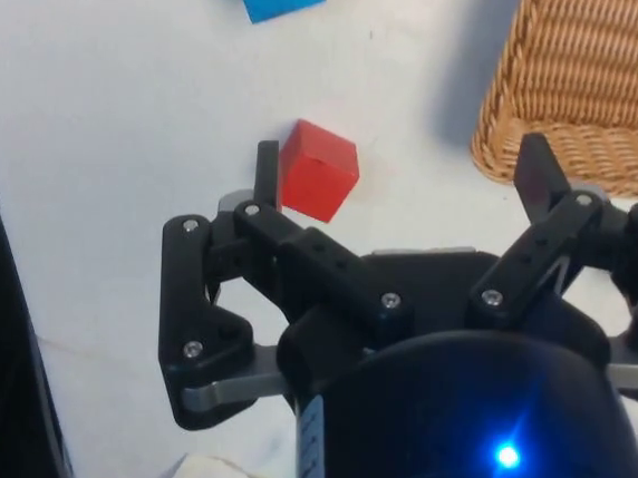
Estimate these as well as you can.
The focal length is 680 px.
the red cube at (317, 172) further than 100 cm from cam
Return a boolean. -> False
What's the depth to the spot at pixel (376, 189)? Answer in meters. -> 0.568 m
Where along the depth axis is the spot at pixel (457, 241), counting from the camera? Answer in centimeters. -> 60.5 cm
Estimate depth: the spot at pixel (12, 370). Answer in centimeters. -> 123.7 cm
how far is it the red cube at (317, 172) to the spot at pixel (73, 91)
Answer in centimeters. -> 19.0 cm
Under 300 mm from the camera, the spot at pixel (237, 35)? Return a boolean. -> False
